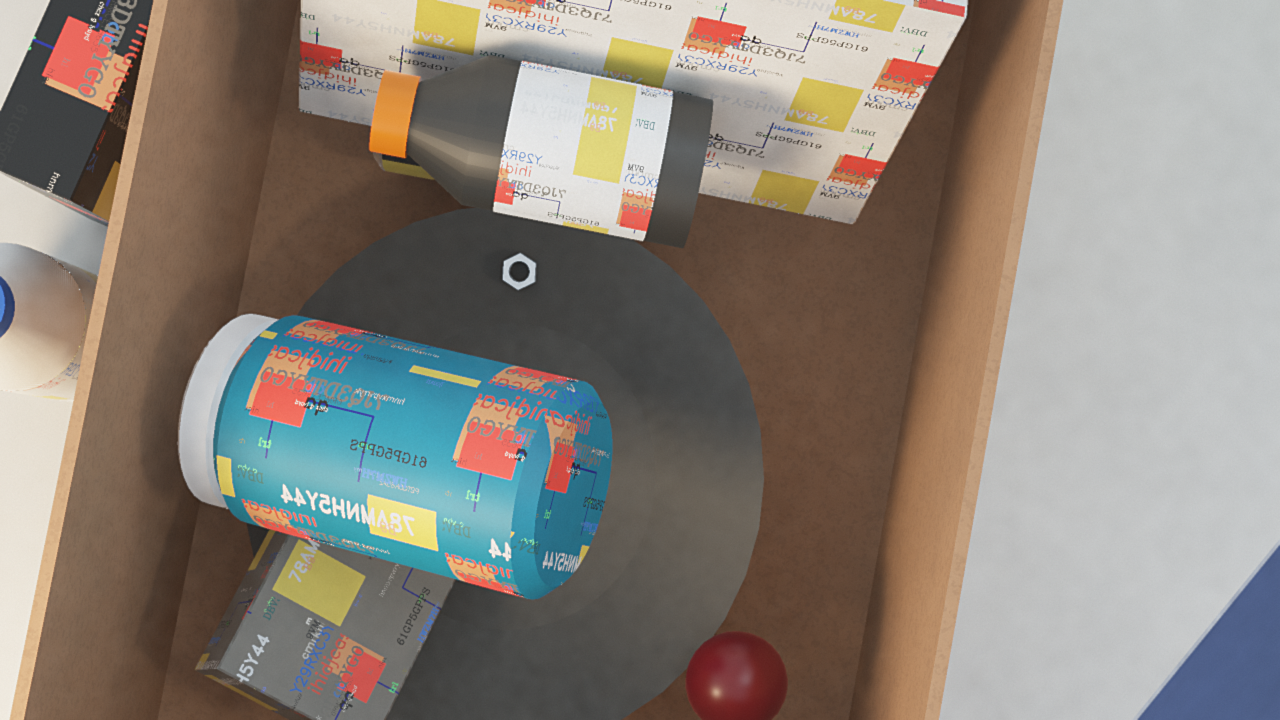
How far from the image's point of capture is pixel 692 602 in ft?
2.803

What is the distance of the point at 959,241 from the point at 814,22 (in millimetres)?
140

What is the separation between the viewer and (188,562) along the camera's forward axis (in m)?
0.928

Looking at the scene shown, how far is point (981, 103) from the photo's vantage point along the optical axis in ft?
2.807

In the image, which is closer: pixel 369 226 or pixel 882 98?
pixel 882 98

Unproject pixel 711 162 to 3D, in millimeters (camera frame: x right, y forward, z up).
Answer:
(28, 838, 77)

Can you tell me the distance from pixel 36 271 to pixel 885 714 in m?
0.361

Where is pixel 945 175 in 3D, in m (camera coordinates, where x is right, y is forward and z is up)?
(0.132, 0.934, 0.080)

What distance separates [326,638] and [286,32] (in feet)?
0.886

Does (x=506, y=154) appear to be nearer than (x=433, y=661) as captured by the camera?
Yes

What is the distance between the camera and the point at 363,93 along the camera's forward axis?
2.720 feet

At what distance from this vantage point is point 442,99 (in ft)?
2.518

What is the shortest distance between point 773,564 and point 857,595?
38 mm

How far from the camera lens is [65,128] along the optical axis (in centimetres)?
77.7

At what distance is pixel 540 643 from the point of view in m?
0.877

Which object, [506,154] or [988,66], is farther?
[988,66]

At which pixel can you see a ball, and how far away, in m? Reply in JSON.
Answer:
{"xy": [736, 678], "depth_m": 0.819}

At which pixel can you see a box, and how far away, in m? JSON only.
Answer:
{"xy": [323, 630], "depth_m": 0.827}

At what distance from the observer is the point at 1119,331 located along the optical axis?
0.938 meters
